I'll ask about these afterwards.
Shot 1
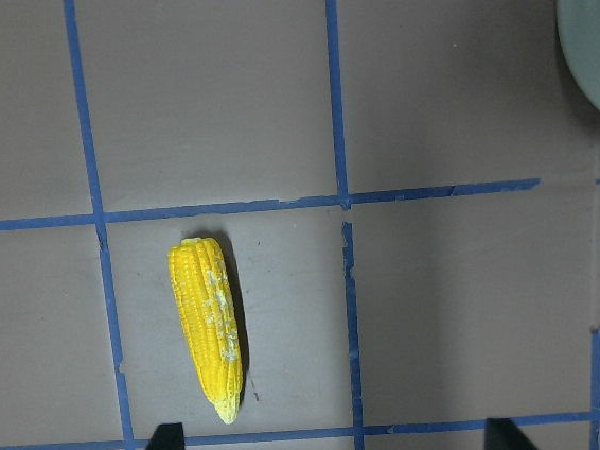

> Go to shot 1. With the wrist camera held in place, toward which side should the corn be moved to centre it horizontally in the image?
Right
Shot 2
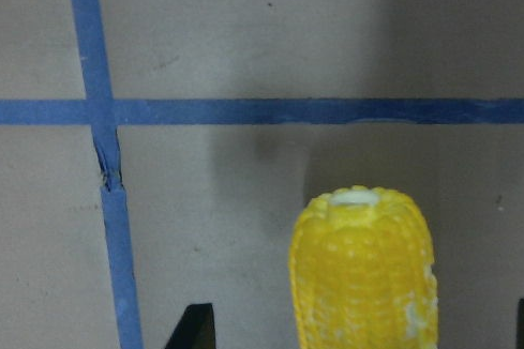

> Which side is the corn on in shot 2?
Right
